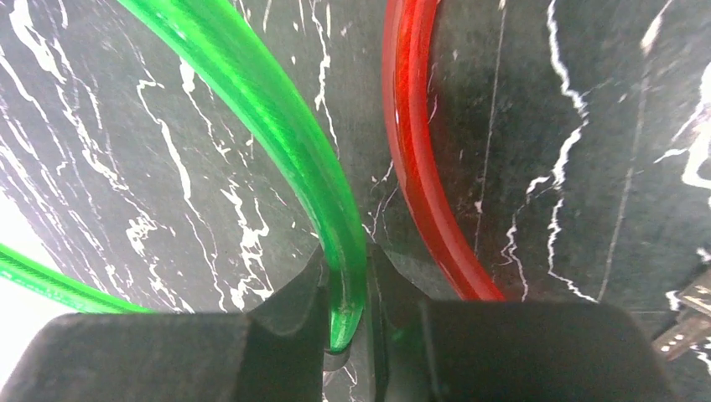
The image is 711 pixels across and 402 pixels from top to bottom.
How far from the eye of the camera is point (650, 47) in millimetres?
82

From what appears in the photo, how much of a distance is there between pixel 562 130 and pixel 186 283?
0.910ft

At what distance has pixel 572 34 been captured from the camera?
87 millimetres

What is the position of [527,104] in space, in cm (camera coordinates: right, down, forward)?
(4.8, -2.8, 10.0)

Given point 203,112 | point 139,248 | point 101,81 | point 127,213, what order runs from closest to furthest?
point 203,112 → point 101,81 → point 127,213 → point 139,248

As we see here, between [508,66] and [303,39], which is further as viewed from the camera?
[303,39]

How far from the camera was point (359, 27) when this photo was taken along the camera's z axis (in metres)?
0.111

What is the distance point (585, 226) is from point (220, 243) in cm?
19.2

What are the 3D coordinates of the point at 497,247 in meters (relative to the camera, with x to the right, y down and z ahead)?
(0.051, 0.015, 0.130)

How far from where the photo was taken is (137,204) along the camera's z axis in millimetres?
253

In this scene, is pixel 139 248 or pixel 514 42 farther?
pixel 139 248

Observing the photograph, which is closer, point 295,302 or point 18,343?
point 295,302

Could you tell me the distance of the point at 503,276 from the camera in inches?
5.31

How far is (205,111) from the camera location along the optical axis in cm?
16.6

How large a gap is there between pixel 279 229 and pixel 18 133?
0.260 metres

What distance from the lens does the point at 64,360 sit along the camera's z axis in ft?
0.108

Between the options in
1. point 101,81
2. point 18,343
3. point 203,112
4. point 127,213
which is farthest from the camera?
point 18,343

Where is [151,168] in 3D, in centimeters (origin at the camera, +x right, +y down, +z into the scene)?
(-12.3, -2.2, 21.6)

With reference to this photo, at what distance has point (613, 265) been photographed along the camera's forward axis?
113mm

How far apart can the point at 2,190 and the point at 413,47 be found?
0.505m

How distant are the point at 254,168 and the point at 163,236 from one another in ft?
0.431

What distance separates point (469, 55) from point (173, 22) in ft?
0.247

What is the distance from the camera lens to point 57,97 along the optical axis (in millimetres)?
226
